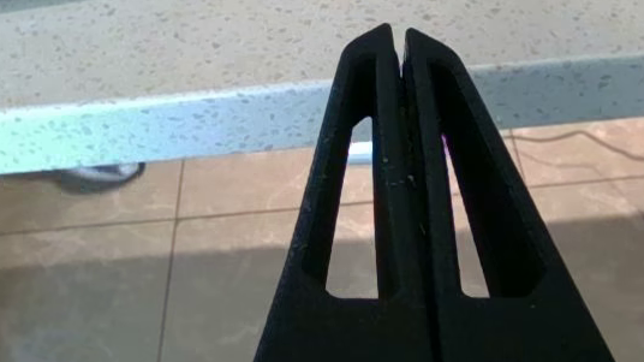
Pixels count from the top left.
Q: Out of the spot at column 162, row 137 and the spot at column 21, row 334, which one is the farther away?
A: spot at column 21, row 334
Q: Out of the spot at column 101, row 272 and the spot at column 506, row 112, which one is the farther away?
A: spot at column 101, row 272
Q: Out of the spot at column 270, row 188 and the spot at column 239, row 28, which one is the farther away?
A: spot at column 270, row 188
